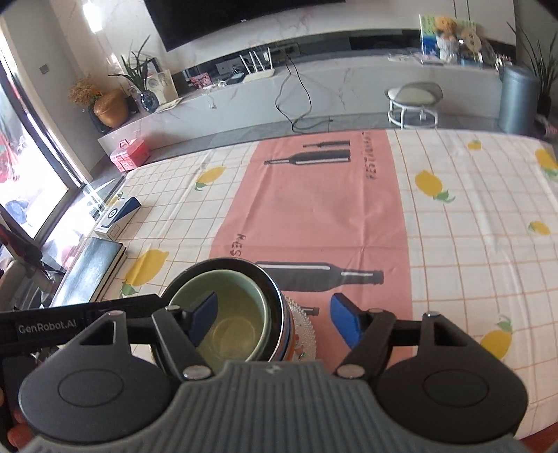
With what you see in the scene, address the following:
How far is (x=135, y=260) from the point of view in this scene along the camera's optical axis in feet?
1.466

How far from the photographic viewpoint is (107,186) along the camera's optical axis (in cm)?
180.4

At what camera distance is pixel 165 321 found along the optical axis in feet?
0.273

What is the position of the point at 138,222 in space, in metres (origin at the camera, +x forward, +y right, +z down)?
(0.530, -0.305, -0.028)

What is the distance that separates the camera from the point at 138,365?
5.4cm

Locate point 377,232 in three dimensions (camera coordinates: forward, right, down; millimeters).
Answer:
(341, 141, -3)

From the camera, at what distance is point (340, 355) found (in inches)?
9.96

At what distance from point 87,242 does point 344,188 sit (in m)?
0.616

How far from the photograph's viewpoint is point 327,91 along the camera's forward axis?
4.248 ft

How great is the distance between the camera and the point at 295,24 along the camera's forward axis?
119.7 centimetres

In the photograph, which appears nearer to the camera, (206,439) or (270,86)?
(206,439)

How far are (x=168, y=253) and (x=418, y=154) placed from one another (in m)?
0.488

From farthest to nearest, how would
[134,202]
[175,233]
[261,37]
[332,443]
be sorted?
1. [261,37]
2. [134,202]
3. [175,233]
4. [332,443]

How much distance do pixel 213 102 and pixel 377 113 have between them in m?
1.011

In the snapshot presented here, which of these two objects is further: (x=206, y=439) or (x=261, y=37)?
(x=261, y=37)

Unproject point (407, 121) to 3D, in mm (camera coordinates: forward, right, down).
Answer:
(1111, 673, -574)

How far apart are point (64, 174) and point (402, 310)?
2.775m

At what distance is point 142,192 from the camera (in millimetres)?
612

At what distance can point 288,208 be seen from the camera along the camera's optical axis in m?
0.420

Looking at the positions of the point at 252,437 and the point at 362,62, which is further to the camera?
the point at 362,62

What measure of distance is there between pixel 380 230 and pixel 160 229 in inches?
15.67

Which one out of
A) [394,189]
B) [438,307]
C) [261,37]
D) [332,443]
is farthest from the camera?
[261,37]

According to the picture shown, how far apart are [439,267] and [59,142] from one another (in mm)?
2691
